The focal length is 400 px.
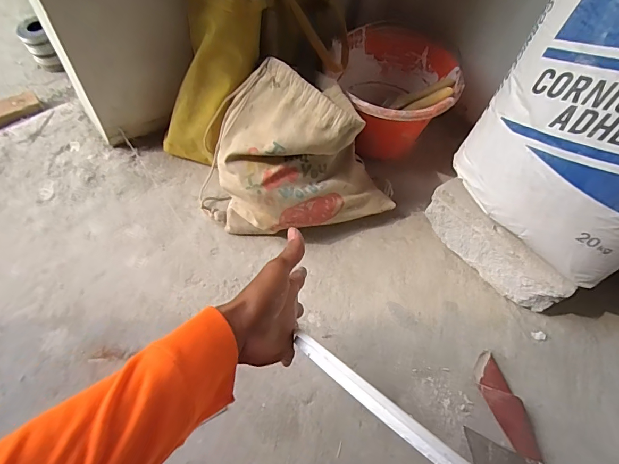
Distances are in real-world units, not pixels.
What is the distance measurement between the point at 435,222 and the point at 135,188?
545mm

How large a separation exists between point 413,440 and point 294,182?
0.43 metres

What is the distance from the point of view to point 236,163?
2.091ft

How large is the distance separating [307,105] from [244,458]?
498 mm

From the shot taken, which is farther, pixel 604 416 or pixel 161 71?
pixel 161 71

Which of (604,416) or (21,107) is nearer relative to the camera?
(604,416)

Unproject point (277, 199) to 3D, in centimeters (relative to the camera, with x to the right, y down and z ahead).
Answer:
(-5.0, -5.2, 63.8)

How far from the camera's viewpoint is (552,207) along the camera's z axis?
518 mm

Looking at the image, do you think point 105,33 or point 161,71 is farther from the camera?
point 161,71

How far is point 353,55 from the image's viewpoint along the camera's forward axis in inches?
31.26

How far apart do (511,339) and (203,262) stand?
1.703 ft

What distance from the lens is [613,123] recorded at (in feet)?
1.40

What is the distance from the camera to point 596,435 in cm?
58.7

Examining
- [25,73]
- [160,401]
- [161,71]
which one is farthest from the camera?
[25,73]

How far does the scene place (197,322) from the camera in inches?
13.76

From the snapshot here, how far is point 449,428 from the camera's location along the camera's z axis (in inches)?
22.49

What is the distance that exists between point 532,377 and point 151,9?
83.1 cm

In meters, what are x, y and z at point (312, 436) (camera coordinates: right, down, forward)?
(0.004, 0.281, 0.556)

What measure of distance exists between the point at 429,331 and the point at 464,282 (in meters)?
0.12

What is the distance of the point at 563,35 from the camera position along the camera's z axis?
1.466ft

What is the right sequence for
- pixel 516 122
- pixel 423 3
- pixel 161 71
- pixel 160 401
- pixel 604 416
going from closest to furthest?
pixel 160 401
pixel 516 122
pixel 604 416
pixel 161 71
pixel 423 3

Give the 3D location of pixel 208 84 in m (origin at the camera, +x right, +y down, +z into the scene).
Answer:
(-0.163, -0.238, 0.651)

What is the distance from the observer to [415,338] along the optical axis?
0.64 m
